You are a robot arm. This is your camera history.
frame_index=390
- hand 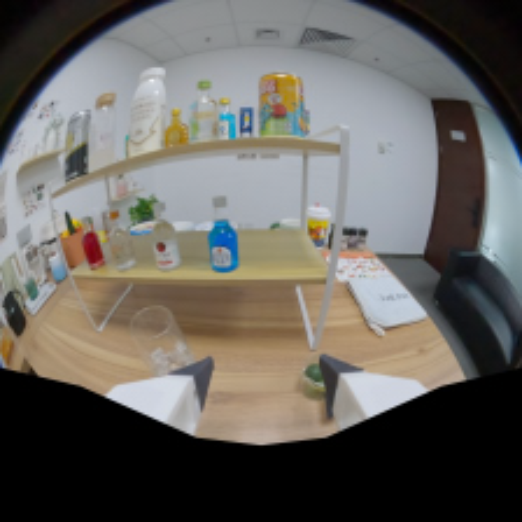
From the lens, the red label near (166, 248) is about 263 mm away.
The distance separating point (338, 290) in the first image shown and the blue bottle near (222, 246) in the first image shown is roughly 366 mm.
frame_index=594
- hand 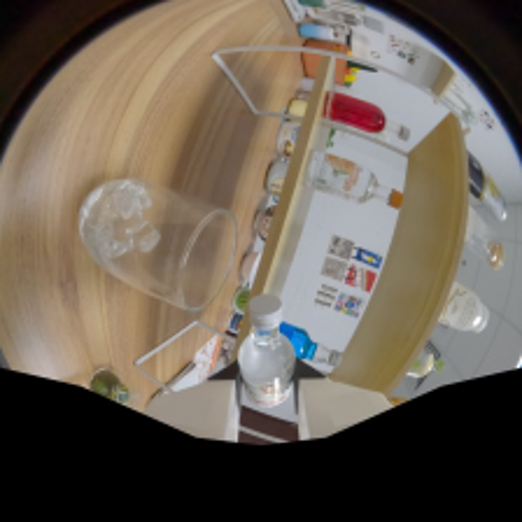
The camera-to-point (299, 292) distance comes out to 2022 mm.
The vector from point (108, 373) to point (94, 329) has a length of 73 mm.
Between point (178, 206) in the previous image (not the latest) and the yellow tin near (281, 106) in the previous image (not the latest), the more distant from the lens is point (178, 206) in the previous image (not the latest).
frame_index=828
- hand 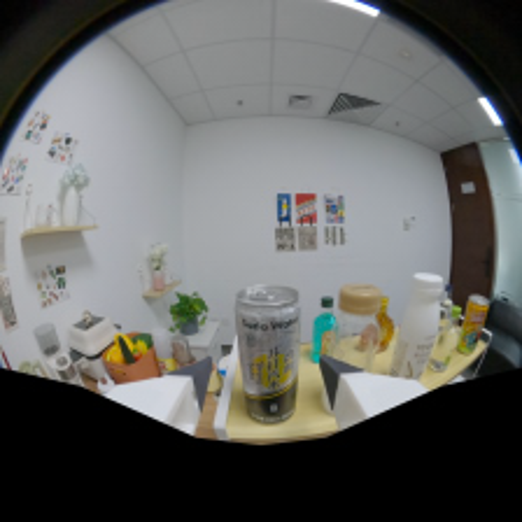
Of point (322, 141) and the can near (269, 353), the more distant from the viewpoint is point (322, 141).
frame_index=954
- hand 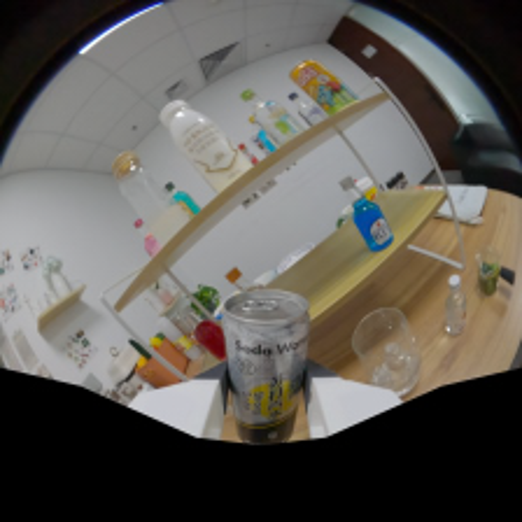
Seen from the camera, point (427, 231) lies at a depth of 383 mm.
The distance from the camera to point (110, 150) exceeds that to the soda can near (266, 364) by 1308 mm.
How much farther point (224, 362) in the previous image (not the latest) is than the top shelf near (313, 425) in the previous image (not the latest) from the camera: 463 mm.
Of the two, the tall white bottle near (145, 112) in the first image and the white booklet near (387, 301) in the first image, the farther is the white booklet.
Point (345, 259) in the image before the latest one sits 1958 mm from the camera.
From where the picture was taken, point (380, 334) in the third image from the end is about 231 mm away.
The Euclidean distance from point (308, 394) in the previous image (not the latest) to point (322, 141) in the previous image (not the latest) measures 2229 mm.
